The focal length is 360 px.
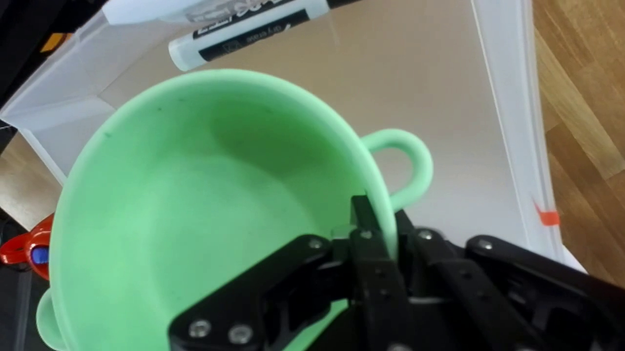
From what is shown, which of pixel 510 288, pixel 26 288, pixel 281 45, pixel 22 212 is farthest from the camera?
pixel 26 288

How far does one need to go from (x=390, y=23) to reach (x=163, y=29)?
0.124m

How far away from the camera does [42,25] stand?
0.438m

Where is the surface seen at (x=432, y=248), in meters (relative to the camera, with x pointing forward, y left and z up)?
(0.118, -0.040, -0.024)

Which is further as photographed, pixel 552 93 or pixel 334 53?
pixel 552 93

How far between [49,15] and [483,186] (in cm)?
51.3

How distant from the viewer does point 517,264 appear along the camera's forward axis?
109 mm

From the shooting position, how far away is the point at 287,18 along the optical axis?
186mm

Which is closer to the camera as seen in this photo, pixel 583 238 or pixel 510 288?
pixel 510 288

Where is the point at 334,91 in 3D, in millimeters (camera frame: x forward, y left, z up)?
(211, -13, 50)

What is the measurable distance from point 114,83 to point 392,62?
17.6 cm

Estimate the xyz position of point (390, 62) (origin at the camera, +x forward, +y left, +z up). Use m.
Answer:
(0.201, -0.044, 0.065)

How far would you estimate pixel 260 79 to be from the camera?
5.52 inches

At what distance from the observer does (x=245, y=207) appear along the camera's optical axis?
19.4 centimetres

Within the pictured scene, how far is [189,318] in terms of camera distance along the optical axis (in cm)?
8.7

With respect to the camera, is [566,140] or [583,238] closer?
[566,140]

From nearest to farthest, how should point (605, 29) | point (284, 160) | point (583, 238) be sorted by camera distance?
1. point (284, 160)
2. point (605, 29)
3. point (583, 238)

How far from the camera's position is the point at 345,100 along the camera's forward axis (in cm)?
21.3

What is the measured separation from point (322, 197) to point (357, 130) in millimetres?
57

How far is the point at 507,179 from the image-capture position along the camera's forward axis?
0.217 metres

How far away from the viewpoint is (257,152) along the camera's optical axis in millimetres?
183

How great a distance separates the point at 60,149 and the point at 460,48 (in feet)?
0.730

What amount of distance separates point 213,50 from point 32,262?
1.635ft
